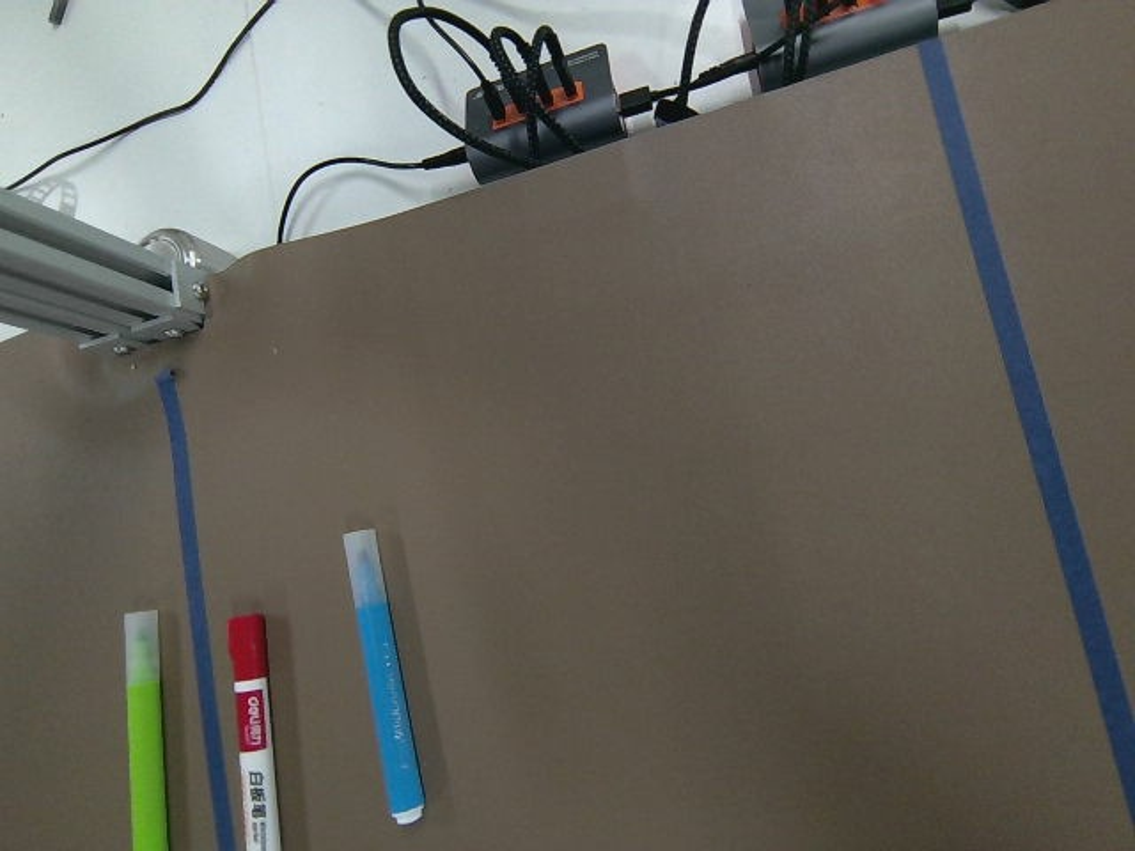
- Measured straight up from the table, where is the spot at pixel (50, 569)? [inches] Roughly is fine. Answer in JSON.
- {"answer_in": 0}
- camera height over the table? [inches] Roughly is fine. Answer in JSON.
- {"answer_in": 14}
